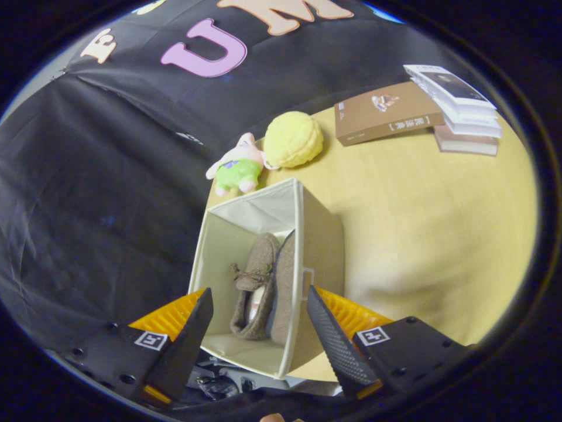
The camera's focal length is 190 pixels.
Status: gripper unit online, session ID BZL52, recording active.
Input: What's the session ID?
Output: The session ID is BZL52.
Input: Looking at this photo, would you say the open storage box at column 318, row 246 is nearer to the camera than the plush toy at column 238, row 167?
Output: Yes.
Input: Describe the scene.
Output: A gripper with black and orange jaws reaches toward an open fabric box holding brown shoes on a light wood-coloured table. Behind the box are a pink and green plush toy, a round yellow item, a brown box and a stack of books. Dark fabric with large pastel letters hangs in the background.
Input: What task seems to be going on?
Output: Putting shoes in a storage box
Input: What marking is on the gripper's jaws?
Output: Black and white square tags
